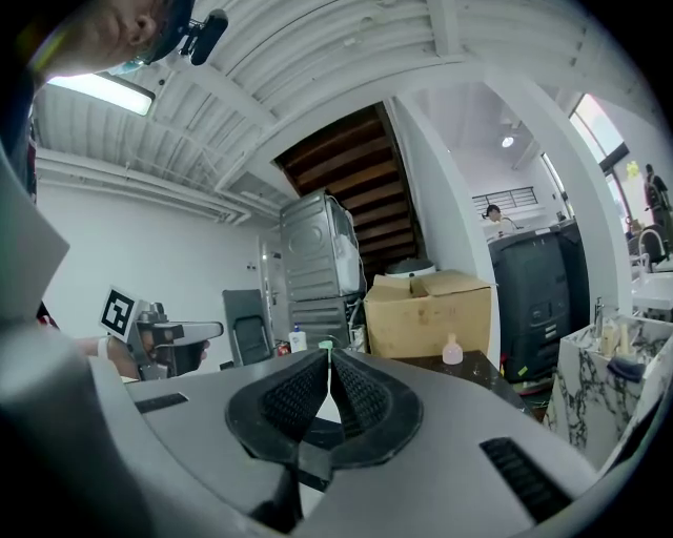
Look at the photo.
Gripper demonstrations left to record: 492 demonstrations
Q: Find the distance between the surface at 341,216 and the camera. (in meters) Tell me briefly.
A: 1.31 m.
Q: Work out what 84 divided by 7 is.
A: 84 divided by 7 is 12.
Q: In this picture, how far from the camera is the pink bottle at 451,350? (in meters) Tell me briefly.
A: Close to 0.48 m.
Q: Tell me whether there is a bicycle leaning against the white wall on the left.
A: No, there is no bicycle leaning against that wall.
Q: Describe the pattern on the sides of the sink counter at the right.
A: It has a white marble pattern with dark veins.
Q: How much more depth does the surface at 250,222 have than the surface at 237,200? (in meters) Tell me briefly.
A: Depth difference is 0.79 m.
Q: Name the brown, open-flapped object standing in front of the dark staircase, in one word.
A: Box
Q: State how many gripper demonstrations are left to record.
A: There are 492 demonstrations left to record.
